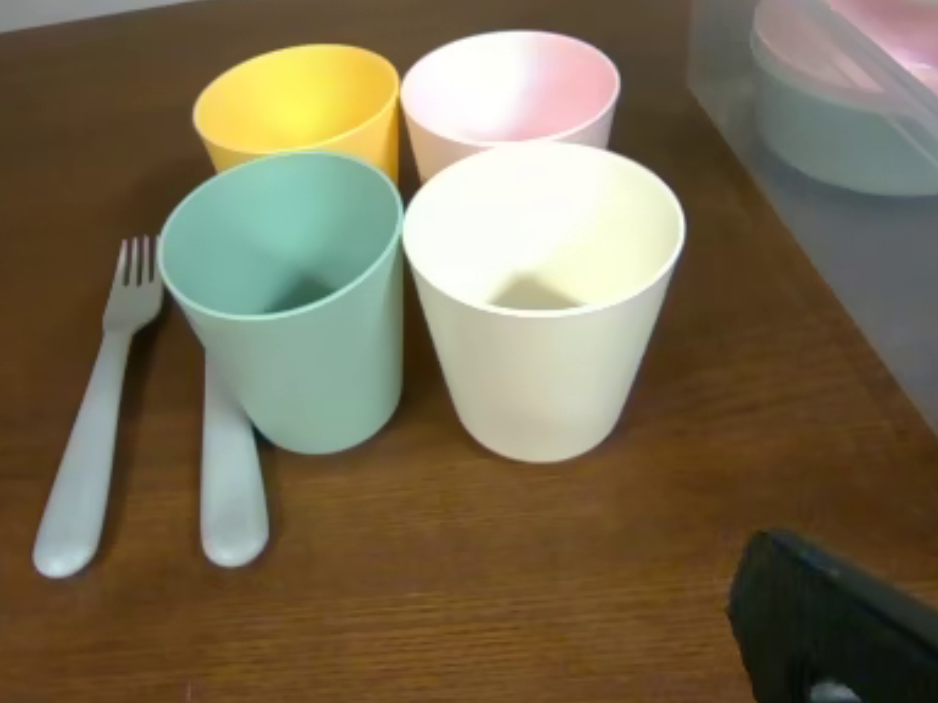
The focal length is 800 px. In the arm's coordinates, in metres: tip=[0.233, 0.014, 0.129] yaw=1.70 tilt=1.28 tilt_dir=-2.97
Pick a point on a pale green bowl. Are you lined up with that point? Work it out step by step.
Pale green bowl: at (873, 142)
Spot straight below the gripper: below the picture
Offset right in the picture ≈ 0.157 m
Offset up in the picture ≈ 0.172 m
Picture right, in the arm's axes = (cos(yaw), sin(yaw)) = (cos(1.70), sin(1.70)) = (-0.129, 0.992)
Picture up, in the arm's axes = (-sin(yaw), cos(yaw)) = (-0.992, -0.129)
Move = offset right × picture right + offset up × picture up = 0.157 × (-0.129, 0.992) + 0.172 × (-0.992, -0.129) = (-0.191, 0.134) m
New position = tip + move = (0.233, 0.014) + (-0.191, 0.134) = (0.042, 0.148) m
Distance to move = √((-0.191)² + 0.134²) = 0.233 m
Lined up (within 0.02 m)? 0.233 ≥ 0.02, so no
